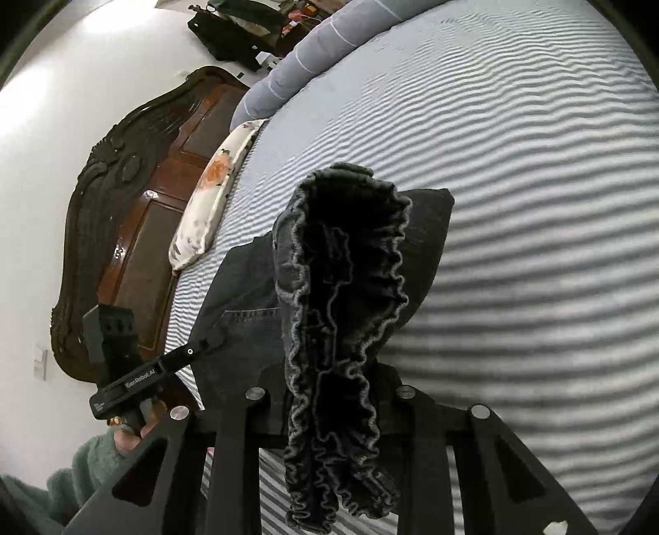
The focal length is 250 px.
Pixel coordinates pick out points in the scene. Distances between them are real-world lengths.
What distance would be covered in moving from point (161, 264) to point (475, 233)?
1.279 m

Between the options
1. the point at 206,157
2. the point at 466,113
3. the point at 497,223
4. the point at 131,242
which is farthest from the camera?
the point at 206,157

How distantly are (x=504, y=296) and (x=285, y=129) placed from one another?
74.5 cm

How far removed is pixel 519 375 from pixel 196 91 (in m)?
2.106

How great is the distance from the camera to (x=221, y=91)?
1.347 meters

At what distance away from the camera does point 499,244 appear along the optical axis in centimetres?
16.5

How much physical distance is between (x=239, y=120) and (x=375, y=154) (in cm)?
110.9

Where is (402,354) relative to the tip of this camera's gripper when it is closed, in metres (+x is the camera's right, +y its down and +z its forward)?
(0.059, 0.025, 0.066)

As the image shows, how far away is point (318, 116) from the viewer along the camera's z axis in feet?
1.715

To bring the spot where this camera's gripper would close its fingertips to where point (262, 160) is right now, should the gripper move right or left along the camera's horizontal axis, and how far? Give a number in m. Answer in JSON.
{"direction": "left", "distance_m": 0.204}

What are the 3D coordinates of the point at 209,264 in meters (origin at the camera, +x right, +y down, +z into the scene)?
(-0.352, -0.046, 0.691)

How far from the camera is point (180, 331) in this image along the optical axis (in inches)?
29.14

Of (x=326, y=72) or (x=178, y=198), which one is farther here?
(x=178, y=198)

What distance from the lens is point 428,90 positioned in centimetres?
27.7

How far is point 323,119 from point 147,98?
1609 mm

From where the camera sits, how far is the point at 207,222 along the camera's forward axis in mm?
762

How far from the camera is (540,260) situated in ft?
0.447

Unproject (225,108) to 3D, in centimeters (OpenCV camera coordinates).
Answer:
(-71.1, -118.7, 135.4)

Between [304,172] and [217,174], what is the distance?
0.570 m

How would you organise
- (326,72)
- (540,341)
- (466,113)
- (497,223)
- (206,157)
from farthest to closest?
(206,157) → (326,72) → (466,113) → (497,223) → (540,341)

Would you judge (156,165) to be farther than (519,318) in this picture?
Yes

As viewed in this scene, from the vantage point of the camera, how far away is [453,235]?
19.7 cm

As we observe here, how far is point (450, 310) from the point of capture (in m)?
0.179

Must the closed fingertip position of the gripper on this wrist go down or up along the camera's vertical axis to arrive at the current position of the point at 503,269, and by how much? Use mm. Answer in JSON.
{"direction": "up", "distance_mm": 44}

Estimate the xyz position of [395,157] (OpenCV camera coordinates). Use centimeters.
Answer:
(8.3, -15.2, 28.1)

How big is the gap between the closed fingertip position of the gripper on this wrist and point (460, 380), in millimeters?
103
